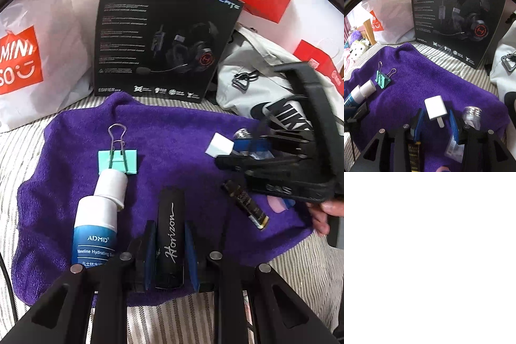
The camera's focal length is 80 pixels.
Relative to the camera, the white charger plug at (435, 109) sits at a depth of 104 mm.
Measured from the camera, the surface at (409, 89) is 151 mm away.
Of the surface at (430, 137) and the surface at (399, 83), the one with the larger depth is the surface at (399, 83).
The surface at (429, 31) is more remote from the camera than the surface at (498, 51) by 71 mm.
